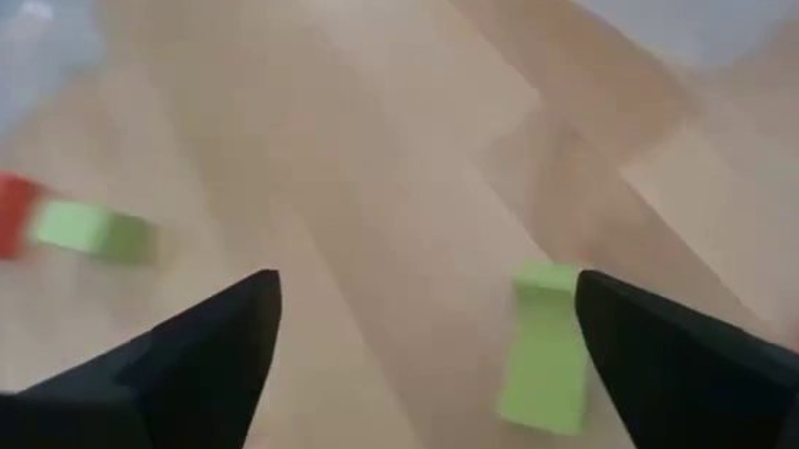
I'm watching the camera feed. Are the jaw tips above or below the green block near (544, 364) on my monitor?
Above.
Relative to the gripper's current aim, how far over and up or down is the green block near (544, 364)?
Right by 2.1 inches, then down by 2.6 inches.
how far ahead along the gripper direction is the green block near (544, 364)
2.1 inches.
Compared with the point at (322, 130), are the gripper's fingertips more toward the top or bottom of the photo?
Bottom.
